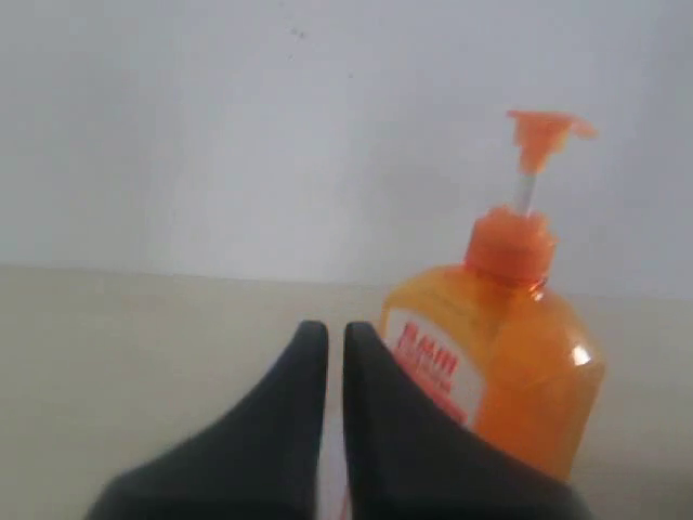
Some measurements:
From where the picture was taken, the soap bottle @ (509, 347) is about 21.9 centimeters away.
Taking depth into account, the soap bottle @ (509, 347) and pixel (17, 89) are 59.3 centimeters apart.
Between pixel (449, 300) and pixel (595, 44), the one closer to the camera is pixel (449, 300).
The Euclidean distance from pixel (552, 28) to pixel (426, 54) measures 15.6 centimeters.
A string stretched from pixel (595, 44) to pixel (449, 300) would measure 56.1 centimeters.
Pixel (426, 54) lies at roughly 63.2 centimeters from the camera.
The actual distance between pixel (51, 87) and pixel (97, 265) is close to 21.8 centimeters.
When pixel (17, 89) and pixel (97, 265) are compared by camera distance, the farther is pixel (97, 265).
